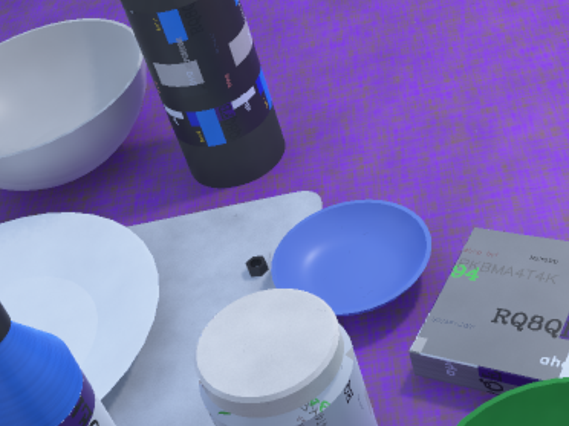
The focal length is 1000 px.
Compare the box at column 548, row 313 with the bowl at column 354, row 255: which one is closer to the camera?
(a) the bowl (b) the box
b
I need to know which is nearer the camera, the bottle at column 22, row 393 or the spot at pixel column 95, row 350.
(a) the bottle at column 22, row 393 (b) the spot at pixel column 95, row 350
a
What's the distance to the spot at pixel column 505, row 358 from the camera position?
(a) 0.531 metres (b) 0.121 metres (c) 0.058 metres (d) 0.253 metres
a
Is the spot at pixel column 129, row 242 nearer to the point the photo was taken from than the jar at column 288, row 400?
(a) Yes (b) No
b
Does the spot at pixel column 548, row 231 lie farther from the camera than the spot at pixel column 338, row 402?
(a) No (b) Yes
b
